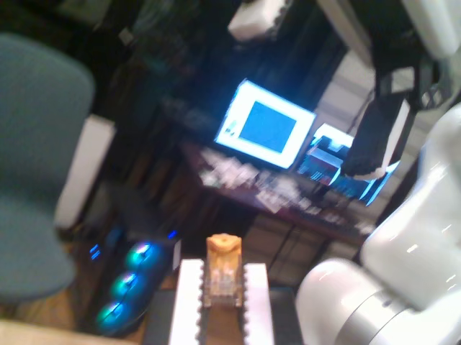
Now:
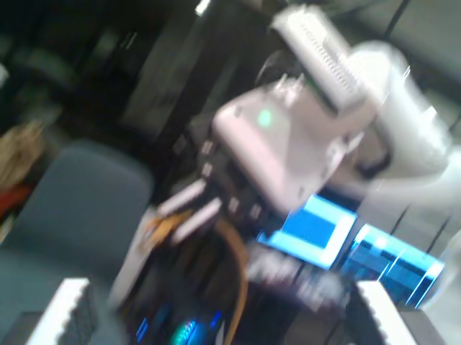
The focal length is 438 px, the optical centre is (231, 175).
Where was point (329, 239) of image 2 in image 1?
[288, 140]
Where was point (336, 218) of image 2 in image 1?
[295, 115]
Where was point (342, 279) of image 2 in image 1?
[299, 182]
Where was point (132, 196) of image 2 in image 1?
[68, 98]
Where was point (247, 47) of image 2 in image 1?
out of view
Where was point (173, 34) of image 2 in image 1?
out of view
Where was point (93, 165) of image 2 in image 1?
[16, 61]
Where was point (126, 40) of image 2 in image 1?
out of view
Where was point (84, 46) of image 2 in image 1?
out of view
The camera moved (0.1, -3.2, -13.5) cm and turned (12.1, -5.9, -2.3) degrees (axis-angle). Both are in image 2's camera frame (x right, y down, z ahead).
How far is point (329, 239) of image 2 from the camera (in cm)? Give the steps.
Match in image 1: (288, 140)
Lens distortion: small
With the camera's turn undone = (288, 140) rotated by (-12.1, 5.9, 2.3) degrees = (335, 237)
Disparity in x = 335 - 329 = 6 px, too small to triangulate
Estimated depth ≈ 241.7 cm
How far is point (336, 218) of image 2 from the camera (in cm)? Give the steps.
Match in image 1: (295, 115)
Lens distortion: small
With the camera's turn undone = (295, 115) rotated by (-12.1, 5.9, 2.3) degrees = (342, 211)
Disparity in y = 211 - 218 = -7 px, too small to triangulate
Estimated depth ≈ 239.9 cm
